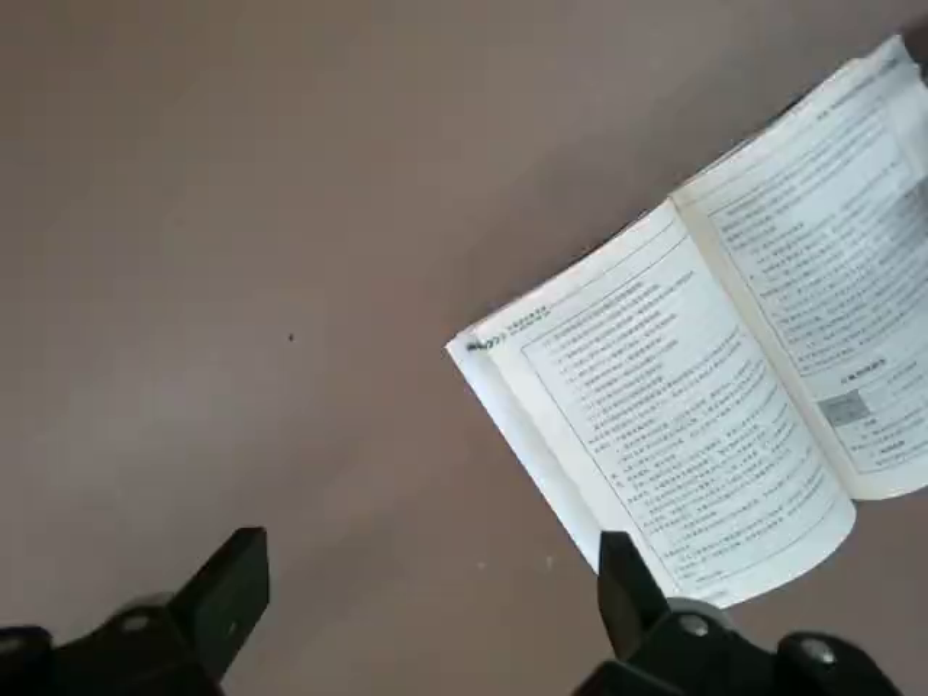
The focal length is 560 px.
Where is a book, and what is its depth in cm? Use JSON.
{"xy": [701, 392], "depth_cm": 32.6}
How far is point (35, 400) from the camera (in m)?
0.349
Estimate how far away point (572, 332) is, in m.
0.320
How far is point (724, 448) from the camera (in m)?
0.332
